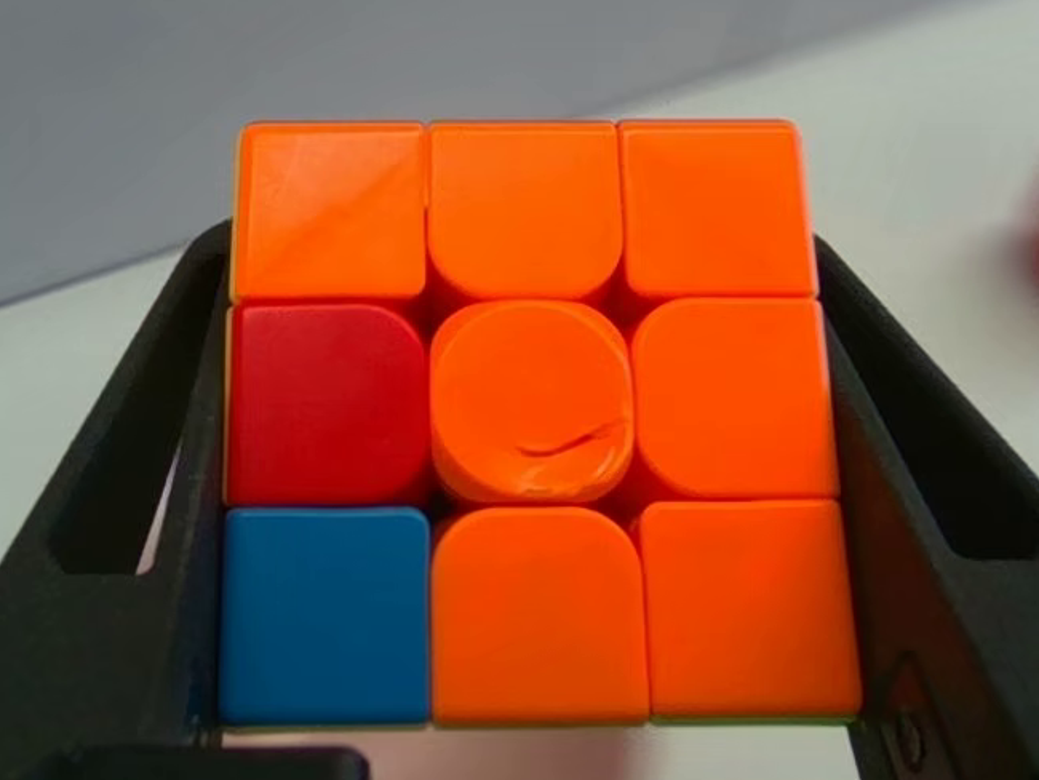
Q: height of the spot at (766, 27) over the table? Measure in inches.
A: 0.9
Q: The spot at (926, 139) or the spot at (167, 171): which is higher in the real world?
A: spot at (167, 171)
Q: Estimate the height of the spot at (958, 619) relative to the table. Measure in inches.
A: 11.1
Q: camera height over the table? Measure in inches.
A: 14.0
